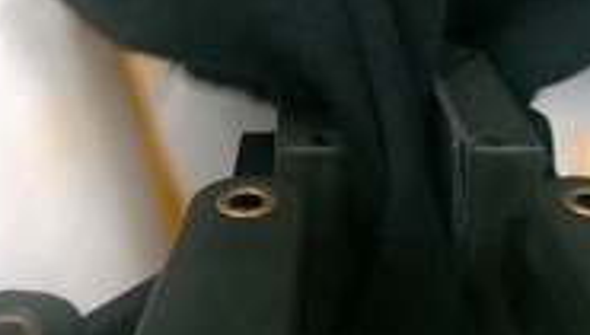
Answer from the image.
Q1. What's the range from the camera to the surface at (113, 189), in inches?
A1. ~7.3 in.

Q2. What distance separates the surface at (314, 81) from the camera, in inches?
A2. ~3.7 in.

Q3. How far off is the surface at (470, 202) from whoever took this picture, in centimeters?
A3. ~8.5 cm.

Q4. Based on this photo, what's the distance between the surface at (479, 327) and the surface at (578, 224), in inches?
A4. ~0.9 in.

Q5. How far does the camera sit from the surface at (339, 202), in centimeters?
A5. ~9.0 cm.

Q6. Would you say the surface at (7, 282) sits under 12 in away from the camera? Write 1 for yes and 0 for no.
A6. 1

